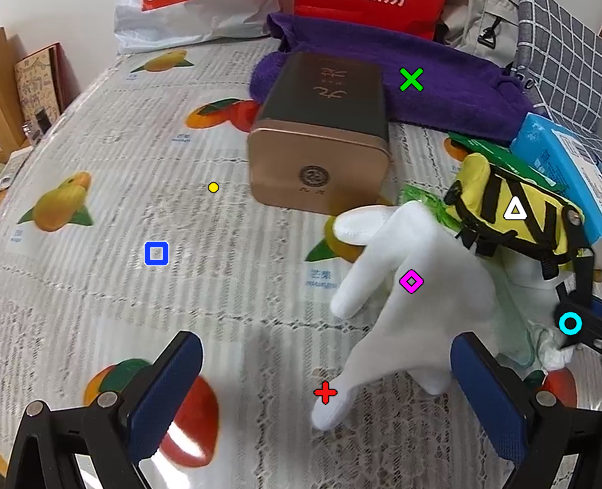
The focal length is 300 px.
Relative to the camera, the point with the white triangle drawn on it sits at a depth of 16.0 cm.
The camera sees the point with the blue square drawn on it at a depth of 17.6 cm.
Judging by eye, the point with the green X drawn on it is 32.2 cm from the camera.
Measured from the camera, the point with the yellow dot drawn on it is 20.9 cm away.
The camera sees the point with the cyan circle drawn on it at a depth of 11.8 cm.
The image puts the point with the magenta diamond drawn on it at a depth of 13.0 cm.
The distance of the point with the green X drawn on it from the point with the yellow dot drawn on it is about 28.4 cm.
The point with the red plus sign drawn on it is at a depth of 12.5 cm.
